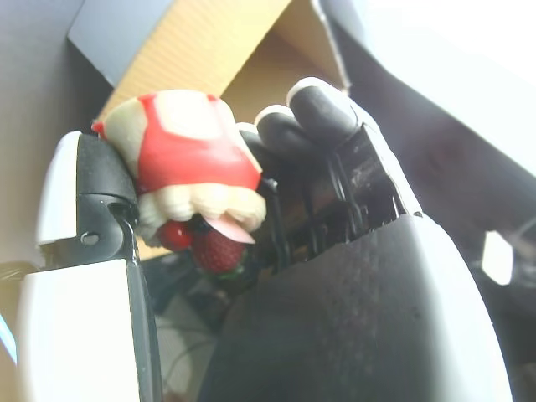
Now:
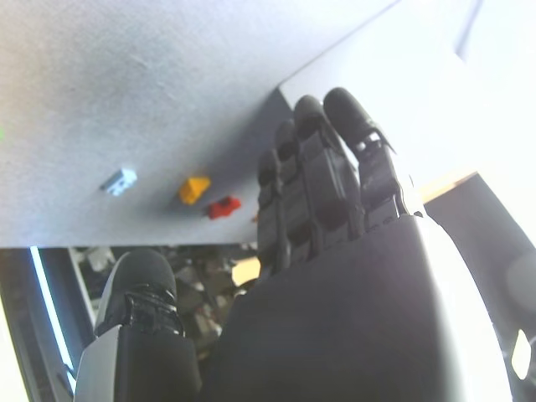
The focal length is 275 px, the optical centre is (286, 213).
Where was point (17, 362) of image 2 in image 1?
out of view
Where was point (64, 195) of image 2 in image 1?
out of view
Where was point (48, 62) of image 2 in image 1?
out of view
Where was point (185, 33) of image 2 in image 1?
out of view
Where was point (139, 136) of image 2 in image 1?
out of view
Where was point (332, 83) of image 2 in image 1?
[107, 4]
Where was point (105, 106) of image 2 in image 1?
out of view
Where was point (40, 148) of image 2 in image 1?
out of view
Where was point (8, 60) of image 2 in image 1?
out of view
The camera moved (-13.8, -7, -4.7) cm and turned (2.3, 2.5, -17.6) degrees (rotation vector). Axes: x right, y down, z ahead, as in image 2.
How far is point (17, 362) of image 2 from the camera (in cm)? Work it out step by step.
Match in image 1: out of view, so can't triangulate
Estimated depth ≈ 42.2 cm
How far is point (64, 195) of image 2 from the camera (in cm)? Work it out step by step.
Match in image 1: out of view, so can't triangulate
Estimated depth ≈ 27.6 cm
